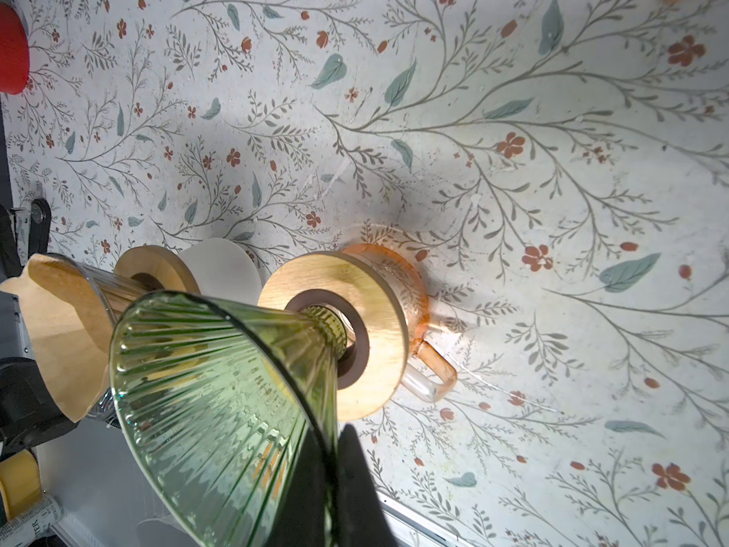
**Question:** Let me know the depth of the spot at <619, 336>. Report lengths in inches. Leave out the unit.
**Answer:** 8.9

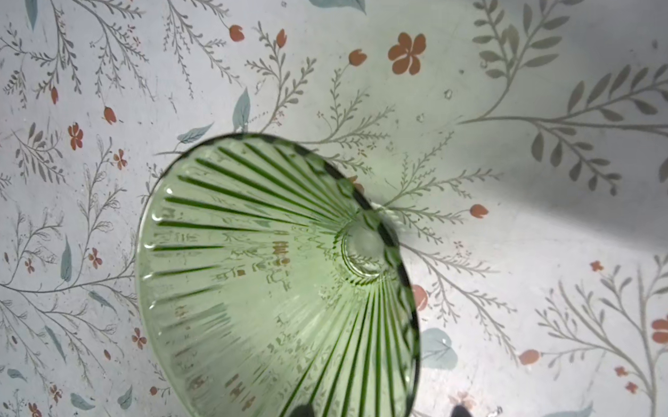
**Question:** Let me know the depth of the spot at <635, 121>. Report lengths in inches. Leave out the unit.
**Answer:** 4.5

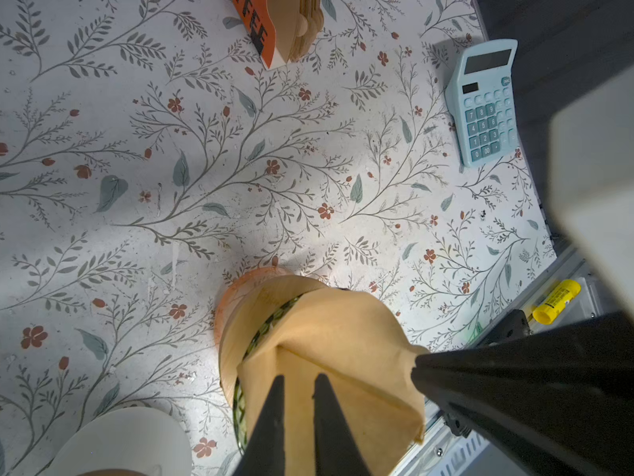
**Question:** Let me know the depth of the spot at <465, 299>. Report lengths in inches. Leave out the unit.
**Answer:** 15.6

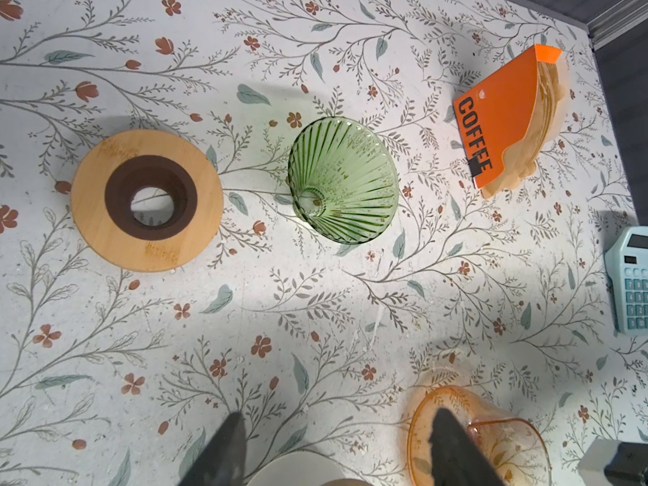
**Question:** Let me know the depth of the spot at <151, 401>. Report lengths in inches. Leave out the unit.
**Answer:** 10.9

